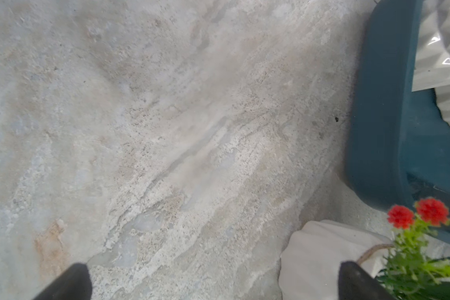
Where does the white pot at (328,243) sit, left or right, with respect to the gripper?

right

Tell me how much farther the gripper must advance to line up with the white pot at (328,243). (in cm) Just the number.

8.1

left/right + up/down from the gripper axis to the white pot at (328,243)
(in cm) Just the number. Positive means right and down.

[8.8, 8.1]

